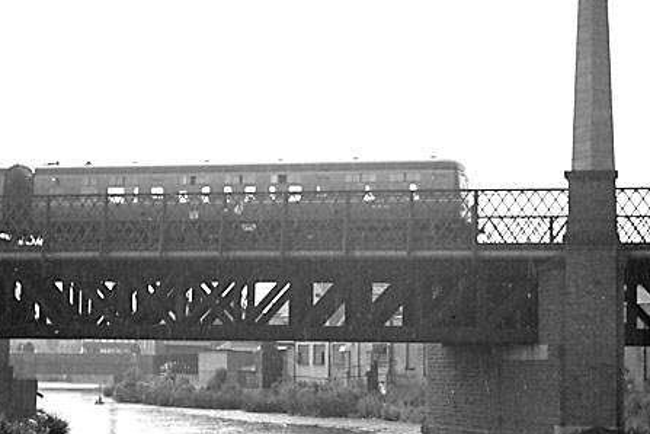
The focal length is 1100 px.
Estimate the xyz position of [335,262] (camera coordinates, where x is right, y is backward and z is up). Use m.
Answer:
(0.32, -34.47, -1.44)

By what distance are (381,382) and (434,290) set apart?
3718 centimetres

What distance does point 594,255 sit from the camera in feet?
109

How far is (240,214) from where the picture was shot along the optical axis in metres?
39.0

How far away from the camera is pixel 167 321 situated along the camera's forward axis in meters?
36.2

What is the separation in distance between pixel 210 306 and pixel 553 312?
11280mm

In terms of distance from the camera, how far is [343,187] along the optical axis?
1668 inches

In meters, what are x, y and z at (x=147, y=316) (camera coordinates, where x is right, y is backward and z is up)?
(-5.93, -36.76, -3.33)

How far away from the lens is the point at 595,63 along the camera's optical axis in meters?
36.2

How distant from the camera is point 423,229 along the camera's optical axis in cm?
3727

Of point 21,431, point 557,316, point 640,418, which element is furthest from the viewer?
point 640,418

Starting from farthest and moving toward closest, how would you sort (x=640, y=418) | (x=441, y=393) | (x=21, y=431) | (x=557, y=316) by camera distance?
(x=640, y=418), (x=441, y=393), (x=557, y=316), (x=21, y=431)

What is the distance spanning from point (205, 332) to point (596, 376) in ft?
40.5

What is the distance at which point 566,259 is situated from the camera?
33560 mm

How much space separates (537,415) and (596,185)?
746 cm

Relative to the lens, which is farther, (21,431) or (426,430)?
(426,430)

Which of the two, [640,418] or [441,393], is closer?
[441,393]

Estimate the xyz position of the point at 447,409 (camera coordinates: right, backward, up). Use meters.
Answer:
(4.57, -40.93, -7.21)

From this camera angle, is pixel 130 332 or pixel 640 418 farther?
pixel 640 418

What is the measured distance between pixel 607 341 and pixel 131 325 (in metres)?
15.2

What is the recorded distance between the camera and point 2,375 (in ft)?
140

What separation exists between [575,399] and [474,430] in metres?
6.36

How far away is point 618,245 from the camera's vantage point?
110 feet
